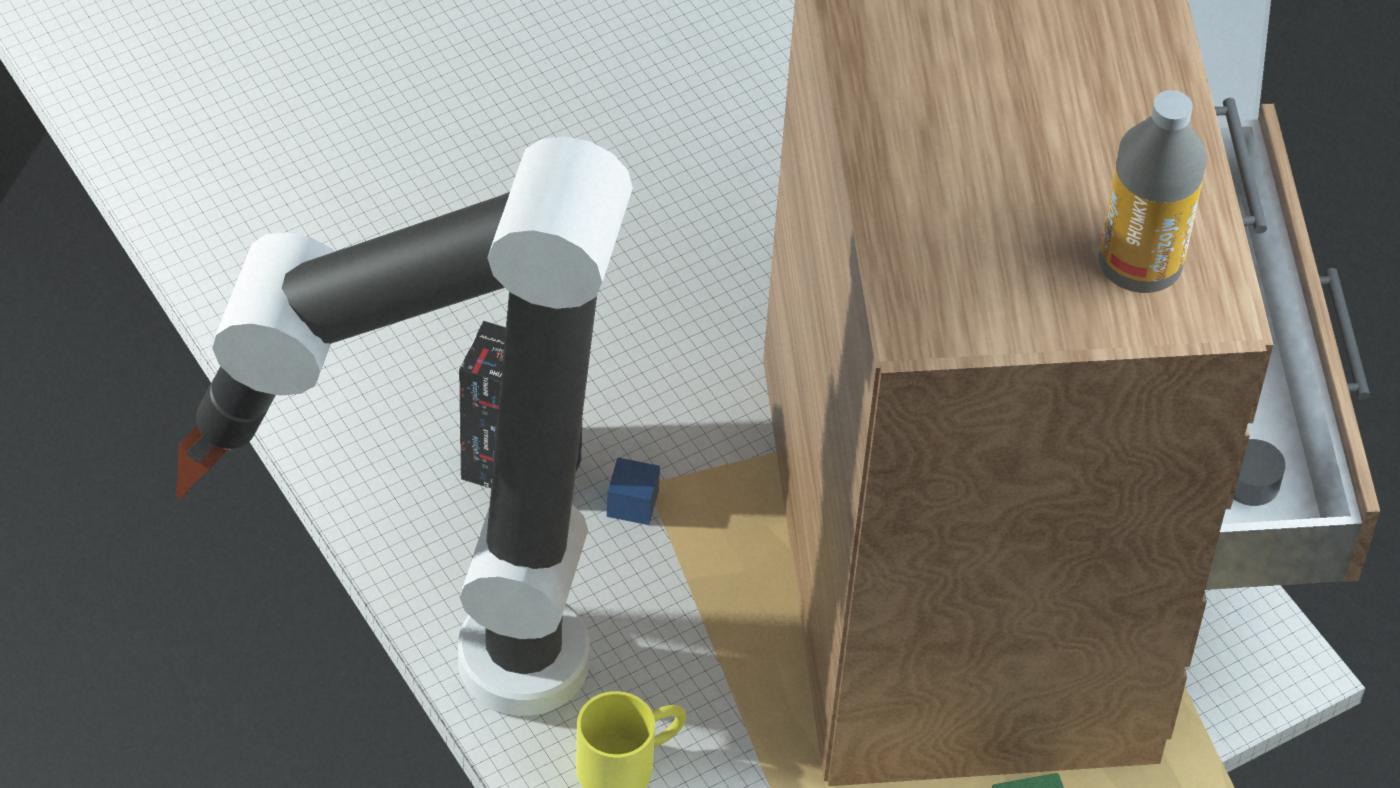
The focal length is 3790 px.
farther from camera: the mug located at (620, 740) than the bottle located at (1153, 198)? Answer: yes
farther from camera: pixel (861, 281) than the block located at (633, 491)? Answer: no
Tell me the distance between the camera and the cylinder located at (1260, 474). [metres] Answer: Depth: 3.36 m.
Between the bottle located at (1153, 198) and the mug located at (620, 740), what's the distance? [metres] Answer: The distance is about 0.83 m.
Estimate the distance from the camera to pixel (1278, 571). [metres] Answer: Maybe 3.31 m.
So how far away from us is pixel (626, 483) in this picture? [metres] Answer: About 3.63 m.
